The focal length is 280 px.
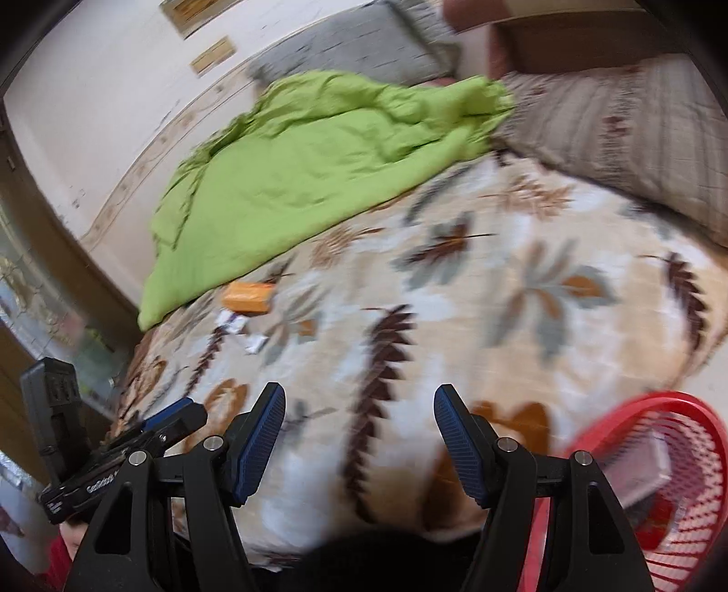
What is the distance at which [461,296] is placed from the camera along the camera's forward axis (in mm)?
294

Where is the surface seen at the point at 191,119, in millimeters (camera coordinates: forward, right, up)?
(711, -624, 727)

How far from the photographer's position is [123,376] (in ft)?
2.955

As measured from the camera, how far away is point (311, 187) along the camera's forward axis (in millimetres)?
629

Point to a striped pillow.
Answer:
(637,132)

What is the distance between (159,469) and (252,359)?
0.365 m

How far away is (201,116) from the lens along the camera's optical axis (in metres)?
0.713

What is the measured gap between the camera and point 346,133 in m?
0.609

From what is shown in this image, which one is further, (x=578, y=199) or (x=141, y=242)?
(x=141, y=242)

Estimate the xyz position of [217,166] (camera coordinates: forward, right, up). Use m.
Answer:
(0.683, -0.429, 0.450)

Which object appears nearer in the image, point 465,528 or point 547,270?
point 465,528

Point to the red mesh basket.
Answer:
(660, 497)

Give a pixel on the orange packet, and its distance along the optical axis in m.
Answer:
(248, 296), 0.471 m

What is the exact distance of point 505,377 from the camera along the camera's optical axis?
0.209 metres

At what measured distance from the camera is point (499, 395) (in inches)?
7.99

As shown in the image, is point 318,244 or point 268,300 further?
point 318,244

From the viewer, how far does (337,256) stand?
1.635ft

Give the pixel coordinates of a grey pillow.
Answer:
(355, 46)

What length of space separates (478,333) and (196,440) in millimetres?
400

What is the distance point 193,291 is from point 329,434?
0.650 meters

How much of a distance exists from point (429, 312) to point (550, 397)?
6.28 inches
